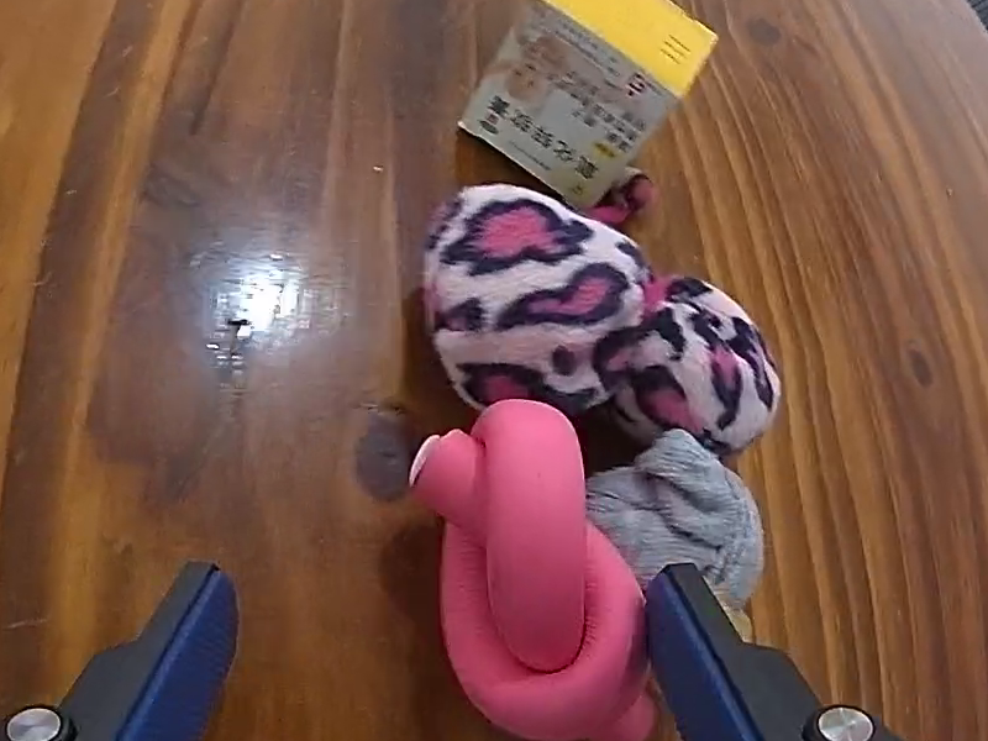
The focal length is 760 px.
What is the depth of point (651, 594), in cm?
11.5
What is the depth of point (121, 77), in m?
0.180
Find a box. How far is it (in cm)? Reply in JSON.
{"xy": [595, 63], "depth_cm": 17.3}
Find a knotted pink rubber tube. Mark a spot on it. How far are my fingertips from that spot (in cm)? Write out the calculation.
Where the fingertips would meet: at (437, 568), depth ≈ 13.1 cm
Knotted pink rubber tube: at (540, 603), depth ≈ 11.3 cm
Ahead = object depth − fingertip depth = 11.3 − 13.1 = -1.8 cm
Right of the fingertips ≈ 1.6 cm
Down from the fingertips ≈ 0.1 cm
Straight-line distance = √(ahead² + right² + down²) = √((-1.8)² + 1.6² + 0.1²) = 2.4 cm
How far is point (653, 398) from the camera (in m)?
0.150
